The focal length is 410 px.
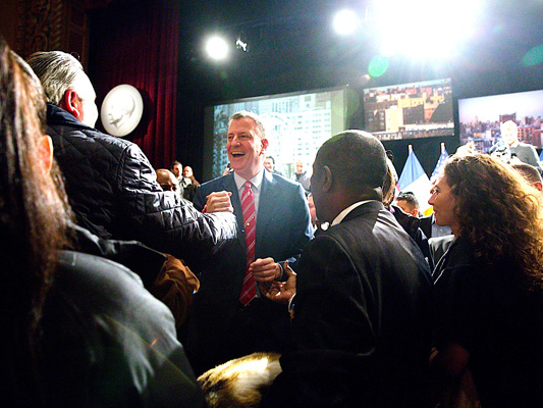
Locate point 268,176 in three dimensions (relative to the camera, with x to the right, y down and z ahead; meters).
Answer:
(-0.02, -0.15, 2.22)

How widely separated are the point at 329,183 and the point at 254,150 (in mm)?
1060

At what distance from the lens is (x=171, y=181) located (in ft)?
11.4

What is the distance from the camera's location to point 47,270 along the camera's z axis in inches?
20.9

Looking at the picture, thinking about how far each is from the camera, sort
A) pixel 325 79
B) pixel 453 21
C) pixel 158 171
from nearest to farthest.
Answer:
pixel 158 171 → pixel 453 21 → pixel 325 79

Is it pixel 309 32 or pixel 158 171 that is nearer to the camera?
pixel 158 171

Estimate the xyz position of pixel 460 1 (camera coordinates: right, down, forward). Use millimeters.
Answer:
(2623, -2799, 5628)

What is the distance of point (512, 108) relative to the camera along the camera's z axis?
6.20 m

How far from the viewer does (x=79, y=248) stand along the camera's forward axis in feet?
2.17

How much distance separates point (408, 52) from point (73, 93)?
20.9 feet

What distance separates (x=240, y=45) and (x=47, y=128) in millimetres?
5924

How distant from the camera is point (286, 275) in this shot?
1.83m

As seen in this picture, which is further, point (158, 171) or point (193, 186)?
point (193, 186)

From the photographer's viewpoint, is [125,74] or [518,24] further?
[125,74]

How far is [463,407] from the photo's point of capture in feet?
4.10

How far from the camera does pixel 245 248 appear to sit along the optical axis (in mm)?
2023

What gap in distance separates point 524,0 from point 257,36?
12.8 ft

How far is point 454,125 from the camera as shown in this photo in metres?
6.59

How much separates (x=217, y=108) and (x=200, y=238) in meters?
6.91

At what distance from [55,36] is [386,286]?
7.09 meters

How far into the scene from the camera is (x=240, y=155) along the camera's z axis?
2219mm

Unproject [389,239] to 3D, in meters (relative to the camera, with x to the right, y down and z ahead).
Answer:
(0.32, 0.10, 1.12)

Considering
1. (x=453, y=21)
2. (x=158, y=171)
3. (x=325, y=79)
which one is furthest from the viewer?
(x=325, y=79)
